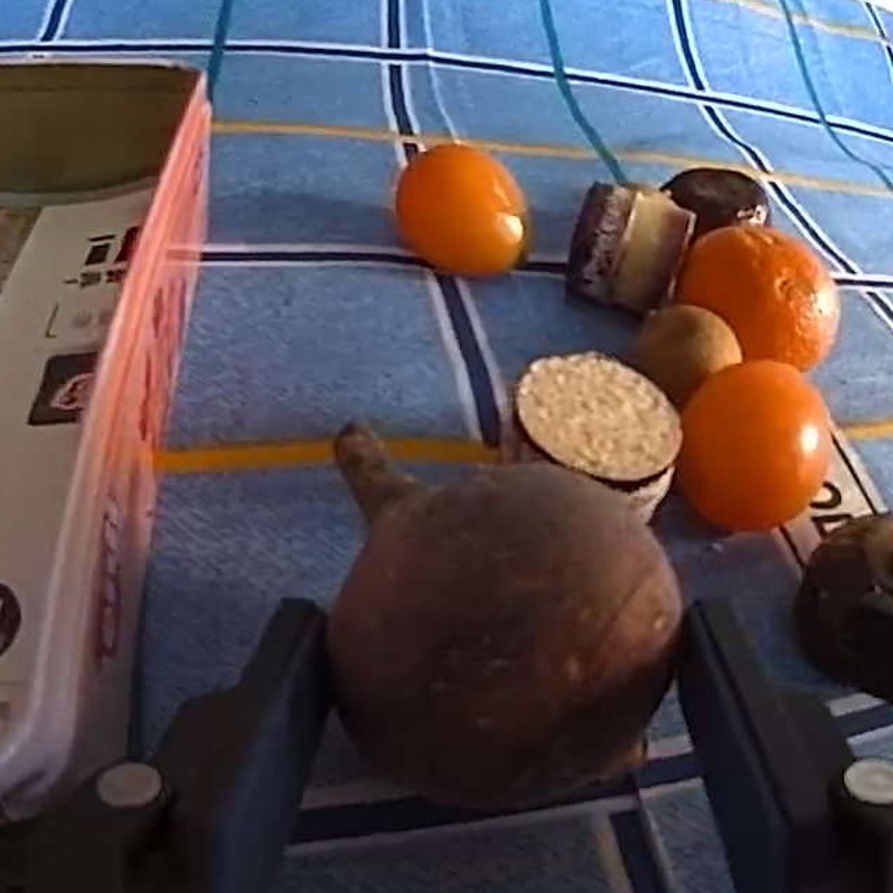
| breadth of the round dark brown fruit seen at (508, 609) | 4.4 cm |
